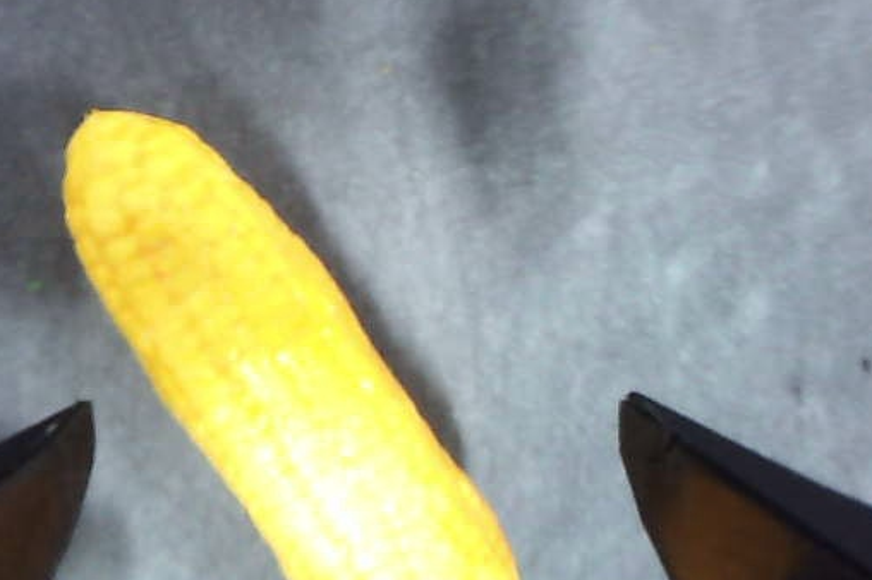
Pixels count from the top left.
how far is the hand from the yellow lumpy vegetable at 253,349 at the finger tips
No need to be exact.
2cm
